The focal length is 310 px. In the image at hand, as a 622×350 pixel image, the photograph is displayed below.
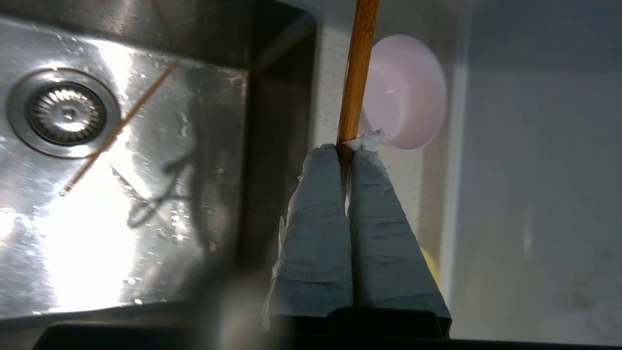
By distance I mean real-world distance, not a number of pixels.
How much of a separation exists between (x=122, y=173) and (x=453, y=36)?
460mm

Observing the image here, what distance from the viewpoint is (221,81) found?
0.471 m

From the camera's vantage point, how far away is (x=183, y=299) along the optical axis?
458mm

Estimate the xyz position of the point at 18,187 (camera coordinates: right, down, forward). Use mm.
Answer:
(-360, 15, 379)

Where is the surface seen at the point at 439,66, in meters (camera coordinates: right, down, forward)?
(0.142, -0.122, 0.348)

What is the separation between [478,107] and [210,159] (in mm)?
366

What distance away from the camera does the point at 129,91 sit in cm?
42.0

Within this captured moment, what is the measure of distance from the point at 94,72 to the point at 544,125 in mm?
521

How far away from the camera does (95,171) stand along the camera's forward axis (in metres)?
0.411

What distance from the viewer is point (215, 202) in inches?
18.77

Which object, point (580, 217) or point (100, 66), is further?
point (100, 66)

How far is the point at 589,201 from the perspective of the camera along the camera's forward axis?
0.847 feet

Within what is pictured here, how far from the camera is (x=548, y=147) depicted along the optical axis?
0.290 metres

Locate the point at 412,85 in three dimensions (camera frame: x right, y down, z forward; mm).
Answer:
(117, -105, 365)

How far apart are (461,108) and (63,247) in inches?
20.80

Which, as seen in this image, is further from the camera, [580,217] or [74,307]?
[74,307]

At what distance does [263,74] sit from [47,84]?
0.266m

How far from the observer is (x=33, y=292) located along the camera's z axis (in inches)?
15.16

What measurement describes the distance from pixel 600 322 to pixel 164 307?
1.602ft

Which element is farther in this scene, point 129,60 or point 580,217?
point 129,60

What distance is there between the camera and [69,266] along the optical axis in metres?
0.402
